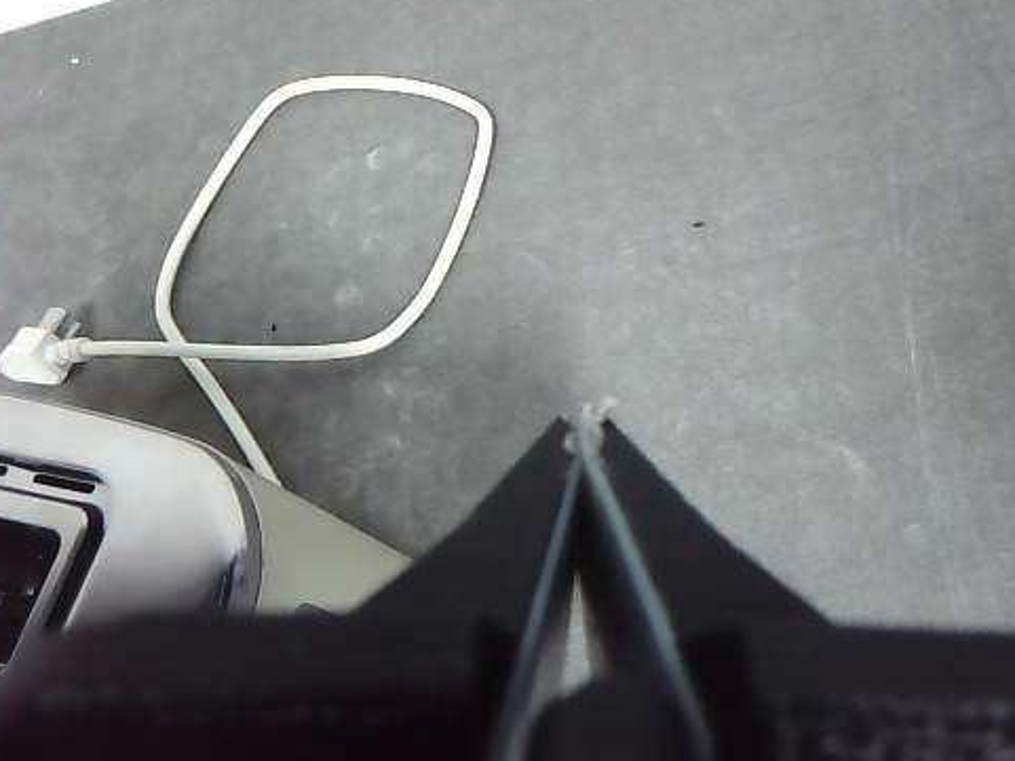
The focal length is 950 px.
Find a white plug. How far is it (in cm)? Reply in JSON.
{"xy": [36, 359], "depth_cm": 50.8}
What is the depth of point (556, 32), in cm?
55.0
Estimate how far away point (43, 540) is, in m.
0.258
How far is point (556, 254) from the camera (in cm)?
47.6
